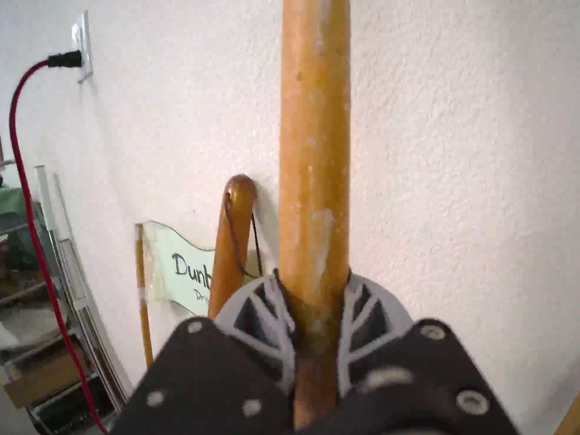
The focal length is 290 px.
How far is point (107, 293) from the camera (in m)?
0.615
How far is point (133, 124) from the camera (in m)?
0.395
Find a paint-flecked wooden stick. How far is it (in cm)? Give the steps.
Position in the image: (314, 89)
Opposite edges: (279, 165), (349, 166)
Size in the image = √((349 - 279)² + (166 - 165)²) = 70 px
Actual size ≈ 2.2 cm
Depth = focal length · actual size / size in the image = 290 · 2.2 / 70 = 9.1 cm
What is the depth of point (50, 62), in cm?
38.6
